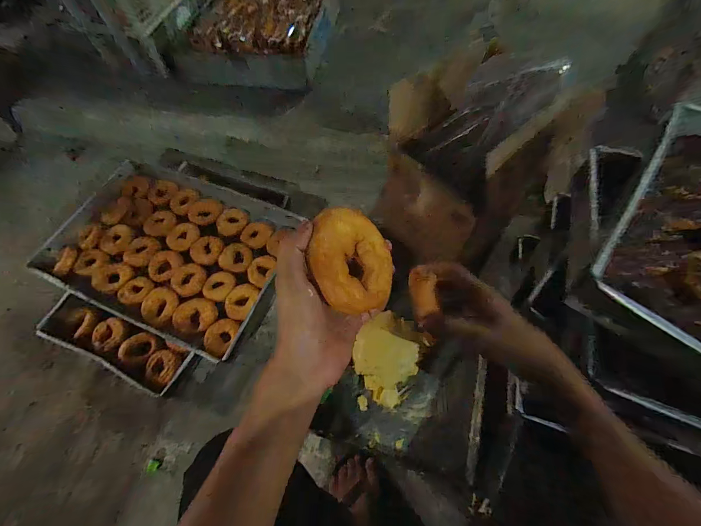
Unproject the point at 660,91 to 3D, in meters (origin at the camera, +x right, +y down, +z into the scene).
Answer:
(0.962, -0.532, 0.972)

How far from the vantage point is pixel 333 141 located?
104.0 centimetres

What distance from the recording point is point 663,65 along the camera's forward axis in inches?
37.57

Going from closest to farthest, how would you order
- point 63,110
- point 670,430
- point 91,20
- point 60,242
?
1. point 670,430
2. point 60,242
3. point 91,20
4. point 63,110

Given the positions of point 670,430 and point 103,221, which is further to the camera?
point 103,221

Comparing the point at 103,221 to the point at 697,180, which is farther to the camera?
the point at 103,221

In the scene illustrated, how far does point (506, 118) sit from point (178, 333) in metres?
0.827

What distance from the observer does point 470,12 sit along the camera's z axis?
1.503 meters

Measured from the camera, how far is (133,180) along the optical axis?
0.956 metres

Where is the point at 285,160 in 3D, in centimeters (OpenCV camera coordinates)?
(-21.7, -34.2, 104.7)

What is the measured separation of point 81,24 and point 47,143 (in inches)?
17.23

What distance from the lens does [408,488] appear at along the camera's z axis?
647 millimetres

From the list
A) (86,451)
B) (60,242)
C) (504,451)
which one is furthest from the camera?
(60,242)

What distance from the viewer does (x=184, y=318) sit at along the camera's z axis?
0.755 m

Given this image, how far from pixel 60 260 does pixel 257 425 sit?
93.4 centimetres

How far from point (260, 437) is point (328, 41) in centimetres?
134.0

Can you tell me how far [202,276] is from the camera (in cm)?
82.4

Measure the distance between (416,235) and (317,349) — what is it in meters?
0.599

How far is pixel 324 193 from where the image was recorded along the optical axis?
41.96 inches

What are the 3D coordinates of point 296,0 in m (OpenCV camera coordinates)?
(-0.202, -0.989, 1.180)

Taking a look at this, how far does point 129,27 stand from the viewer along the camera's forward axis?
1.108 m

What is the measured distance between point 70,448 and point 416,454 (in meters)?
0.787

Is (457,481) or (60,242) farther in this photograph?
(60,242)
